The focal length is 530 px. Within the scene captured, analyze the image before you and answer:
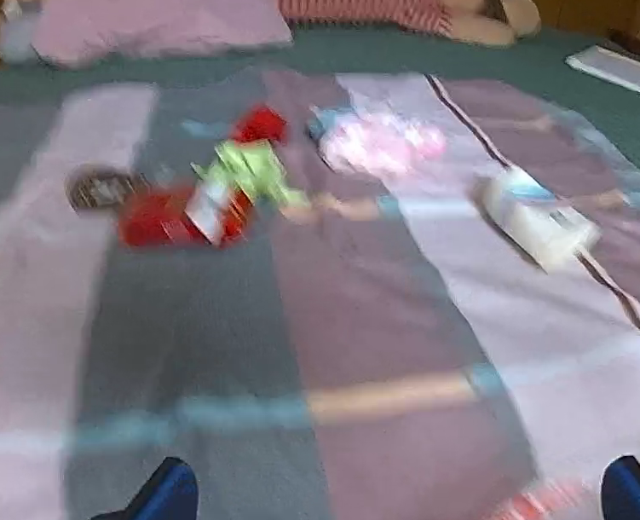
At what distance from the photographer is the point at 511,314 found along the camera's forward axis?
14.14 inches

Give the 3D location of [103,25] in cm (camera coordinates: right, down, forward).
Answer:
(-40.4, -43.1, 83.1)

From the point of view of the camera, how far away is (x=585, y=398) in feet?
0.980

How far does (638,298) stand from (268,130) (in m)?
0.361

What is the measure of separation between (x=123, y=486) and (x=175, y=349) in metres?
0.099

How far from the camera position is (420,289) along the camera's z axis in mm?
377

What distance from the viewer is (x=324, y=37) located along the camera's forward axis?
1.008 metres

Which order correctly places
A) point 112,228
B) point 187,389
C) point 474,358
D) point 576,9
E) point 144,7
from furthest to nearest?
point 576,9 > point 144,7 > point 112,228 > point 474,358 > point 187,389

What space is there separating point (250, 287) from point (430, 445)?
169 mm

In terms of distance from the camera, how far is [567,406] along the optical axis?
295 mm

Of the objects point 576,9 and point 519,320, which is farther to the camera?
point 576,9

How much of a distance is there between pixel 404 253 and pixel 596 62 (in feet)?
3.498

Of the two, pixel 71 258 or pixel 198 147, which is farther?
pixel 198 147

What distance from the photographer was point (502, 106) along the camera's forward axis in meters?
0.718

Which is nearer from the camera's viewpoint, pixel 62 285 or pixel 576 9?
pixel 62 285

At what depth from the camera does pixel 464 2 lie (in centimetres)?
111.5

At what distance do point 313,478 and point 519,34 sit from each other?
1.239 meters

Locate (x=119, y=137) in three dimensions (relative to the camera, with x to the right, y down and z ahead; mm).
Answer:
(-237, -146, 573)

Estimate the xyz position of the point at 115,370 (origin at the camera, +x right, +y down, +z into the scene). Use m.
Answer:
(-0.128, 0.064, 0.303)

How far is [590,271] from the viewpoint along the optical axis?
0.411m

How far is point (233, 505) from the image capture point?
240 millimetres

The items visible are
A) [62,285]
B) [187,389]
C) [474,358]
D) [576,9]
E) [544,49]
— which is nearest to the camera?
[187,389]

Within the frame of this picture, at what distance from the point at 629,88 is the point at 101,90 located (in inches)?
41.86
